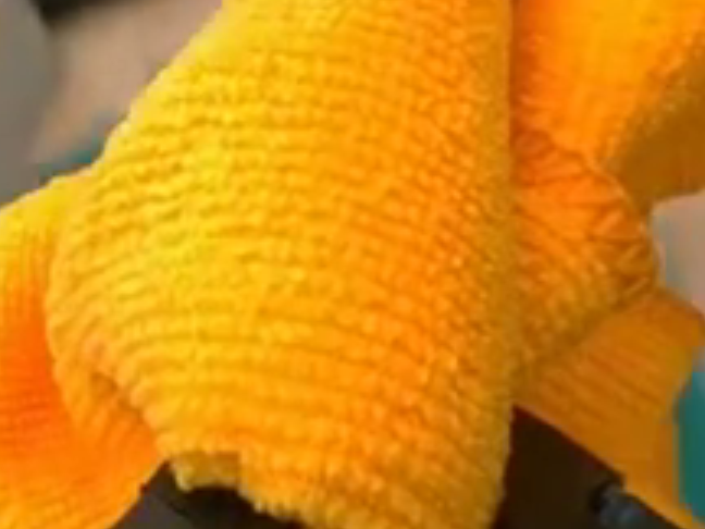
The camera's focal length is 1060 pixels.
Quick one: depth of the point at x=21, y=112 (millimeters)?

Somewhere near 574 millimeters.

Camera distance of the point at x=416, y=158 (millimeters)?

About 87 millimeters from the camera.

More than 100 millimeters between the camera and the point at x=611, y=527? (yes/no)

No.

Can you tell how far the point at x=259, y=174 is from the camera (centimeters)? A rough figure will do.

8 centimeters, roughly.

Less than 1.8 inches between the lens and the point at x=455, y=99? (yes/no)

No.

